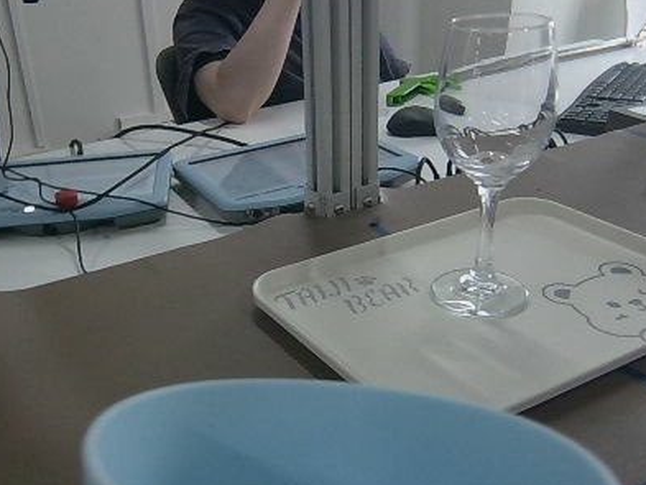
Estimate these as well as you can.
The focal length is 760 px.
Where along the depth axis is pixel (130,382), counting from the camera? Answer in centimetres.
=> 48.3
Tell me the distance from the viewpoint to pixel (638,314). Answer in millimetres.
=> 556
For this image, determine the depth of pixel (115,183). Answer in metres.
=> 1.019
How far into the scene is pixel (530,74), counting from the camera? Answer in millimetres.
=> 500
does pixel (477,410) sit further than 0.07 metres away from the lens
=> Yes.
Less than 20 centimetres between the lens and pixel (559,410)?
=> No.
